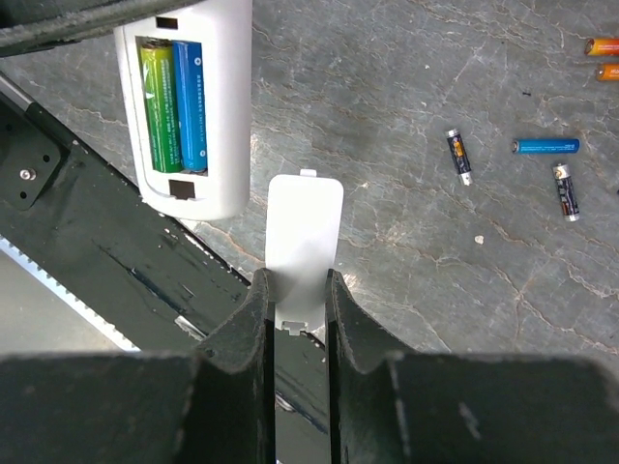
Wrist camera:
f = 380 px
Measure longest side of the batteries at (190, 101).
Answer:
4.2 cm
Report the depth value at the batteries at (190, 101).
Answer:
12.2 cm
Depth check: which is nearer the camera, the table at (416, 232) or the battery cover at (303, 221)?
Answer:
the battery cover
